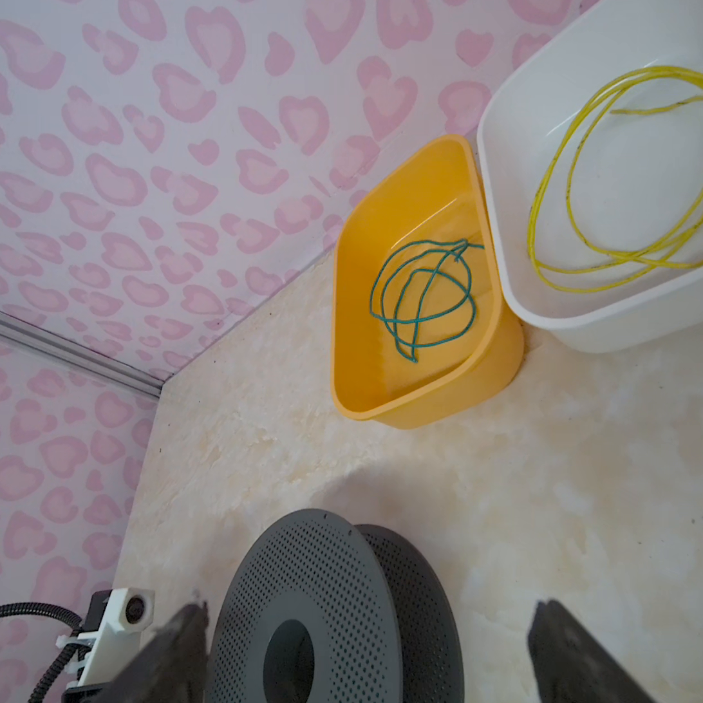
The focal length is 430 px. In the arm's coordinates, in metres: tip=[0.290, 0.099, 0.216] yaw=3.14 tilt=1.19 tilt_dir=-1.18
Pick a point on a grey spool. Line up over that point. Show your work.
Grey spool: pixel (316, 674)
Spot straight below the gripper: (643, 652)
Offset right in the picture ≈ -0.174 m
Offset up in the picture ≈ -0.006 m
Picture right, in the arm's axes = (cos(yaw), sin(yaw)) = (cos(3.14), sin(3.14)) = (-1.000, 0.002)
Picture up, in the arm's axes = (-sin(yaw), cos(yaw)) = (-0.002, -1.000)
Move = offset right × picture right + offset up × picture up = -0.174 × (-1.000, 0.002) + (-0.006) × (-0.002, -1.000) = (0.174, 0.006) m
Goal = tip + move = (0.290, 0.099) + (0.174, 0.006) = (0.464, 0.105) m
Length of the move = √(0.174² + 0.006²) = 0.174 m
Lined up before moving (within 0.02 m)? 0.174 ≥ 0.02, so no
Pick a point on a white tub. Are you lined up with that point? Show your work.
White tub: pixel (642, 167)
Spot straight below the gripper: (643, 652)
Offset right in the picture ≈ 0.094 m
Offset up in the picture ≈ 0.285 m
Picture right, in the arm's axes = (cos(yaw), sin(yaw)) = (cos(3.14), sin(3.14)) = (-1.000, 0.002)
Picture up, in the arm's axes = (-sin(yaw), cos(yaw)) = (-0.002, -1.000)
Move = offset right × picture right + offset up × picture up = 0.094 × (-1.000, 0.002) + 0.285 × (-0.002, -1.000) = (-0.095, -0.285) m
Goal = tip + move = (0.290, 0.099) + (-0.095, -0.285) = (0.195, -0.186) m
Length of the move = √((-0.095)² + (-0.285)²) = 0.300 m
Lined up (within 0.02 m)? 0.300 ≥ 0.02, so no
